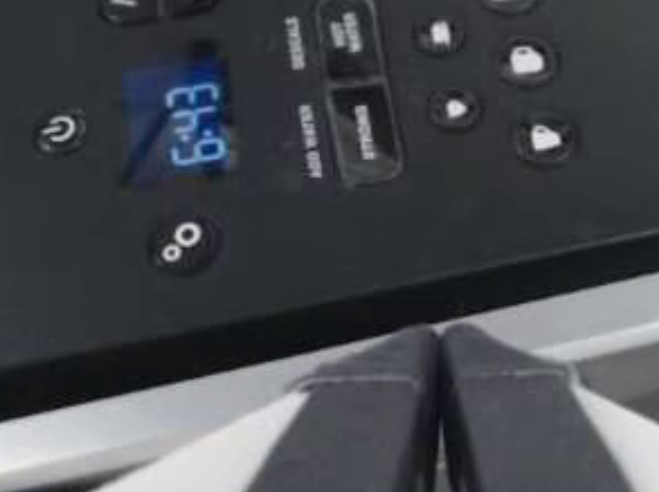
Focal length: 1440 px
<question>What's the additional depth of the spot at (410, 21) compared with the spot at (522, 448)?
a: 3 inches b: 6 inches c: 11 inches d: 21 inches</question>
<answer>b</answer>
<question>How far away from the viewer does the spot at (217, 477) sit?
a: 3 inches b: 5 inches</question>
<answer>a</answer>
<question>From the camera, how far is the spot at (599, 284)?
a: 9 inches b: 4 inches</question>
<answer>a</answer>
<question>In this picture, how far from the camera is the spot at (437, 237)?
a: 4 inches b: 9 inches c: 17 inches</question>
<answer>b</answer>
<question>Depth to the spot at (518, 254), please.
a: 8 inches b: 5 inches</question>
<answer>a</answer>
